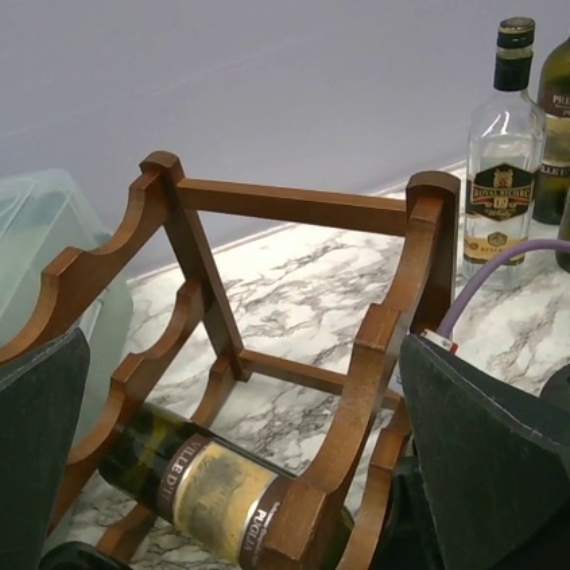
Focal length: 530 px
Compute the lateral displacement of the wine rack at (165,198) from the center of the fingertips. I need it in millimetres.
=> 71 mm left
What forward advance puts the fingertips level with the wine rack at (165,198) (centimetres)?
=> around 22.4 cm
